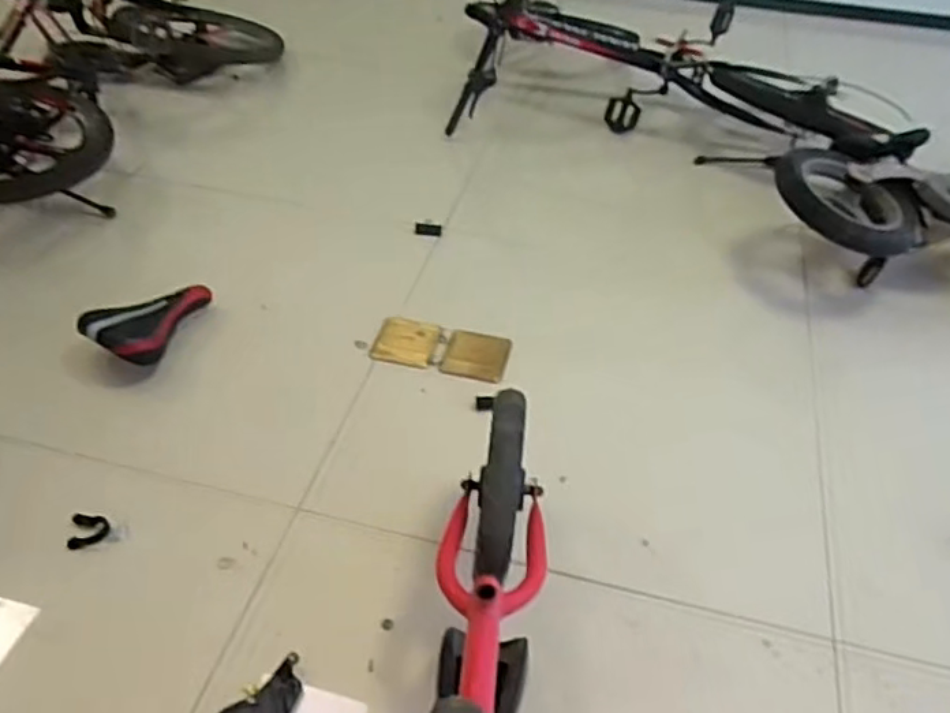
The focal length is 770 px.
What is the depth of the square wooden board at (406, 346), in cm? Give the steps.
Endpoints: (376, 336), (438, 348)
Real size: about 12.1 cm
Apparent size = sqrt((438 - 376)^2 + (348 - 336)^2) = 63 px
Distance = focal length * real size / apparent size = 770 * 12.1 / 63 = 147.9 cm
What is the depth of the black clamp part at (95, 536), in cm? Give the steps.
Endpoints: (66, 547), (109, 522)
Real size: about 7.4 cm
Apparent size = sqrt((109 - 66)^2 + (547 - 522)^2) = 50 px
Distance = focal length * real size / apparent size = 770 * 7.4 / 50 = 114.0 cm
